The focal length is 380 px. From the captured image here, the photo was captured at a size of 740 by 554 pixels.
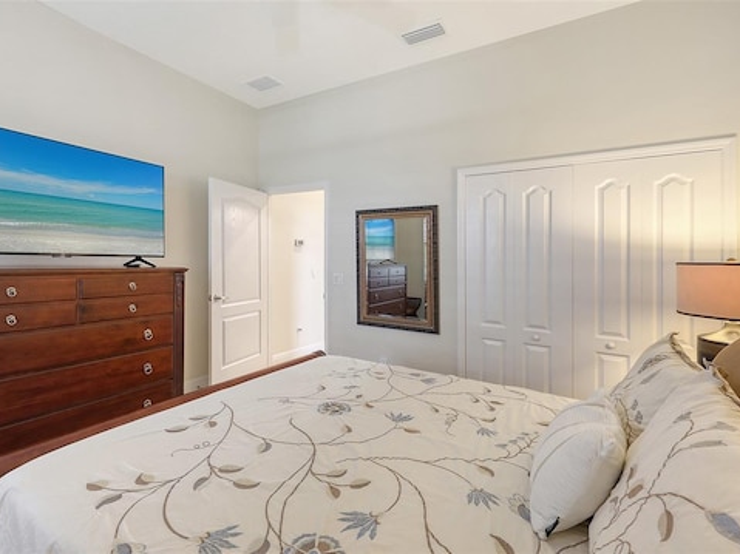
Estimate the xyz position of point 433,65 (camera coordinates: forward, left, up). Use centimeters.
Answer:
(322, -53, 179)

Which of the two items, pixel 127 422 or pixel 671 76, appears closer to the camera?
pixel 127 422

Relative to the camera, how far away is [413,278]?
339 centimetres

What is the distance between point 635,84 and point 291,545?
3184 millimetres

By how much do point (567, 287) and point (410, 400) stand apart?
1.69 meters

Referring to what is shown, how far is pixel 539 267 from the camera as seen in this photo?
283 cm

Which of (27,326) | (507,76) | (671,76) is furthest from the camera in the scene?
(507,76)

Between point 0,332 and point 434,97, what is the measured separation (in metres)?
3.33

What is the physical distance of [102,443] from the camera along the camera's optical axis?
47.2 inches

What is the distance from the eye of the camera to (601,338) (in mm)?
2653

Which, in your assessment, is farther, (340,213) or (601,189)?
(340,213)

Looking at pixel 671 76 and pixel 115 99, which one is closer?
pixel 671 76

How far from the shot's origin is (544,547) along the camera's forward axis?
2.72 ft

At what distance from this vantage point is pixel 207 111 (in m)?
3.67

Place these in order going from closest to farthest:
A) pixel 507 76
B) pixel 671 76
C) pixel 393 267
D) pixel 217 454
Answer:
pixel 217 454, pixel 671 76, pixel 507 76, pixel 393 267

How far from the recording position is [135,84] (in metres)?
3.07

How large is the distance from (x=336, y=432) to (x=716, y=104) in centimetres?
291

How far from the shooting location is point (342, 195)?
3.68m

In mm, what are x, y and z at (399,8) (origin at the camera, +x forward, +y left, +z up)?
(2556, -193, 1815)

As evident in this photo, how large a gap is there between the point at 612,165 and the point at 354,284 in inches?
88.3

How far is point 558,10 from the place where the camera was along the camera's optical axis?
259 centimetres

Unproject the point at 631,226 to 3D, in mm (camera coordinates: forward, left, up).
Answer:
(2554, -1723, 336)

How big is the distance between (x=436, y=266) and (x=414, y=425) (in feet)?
6.50
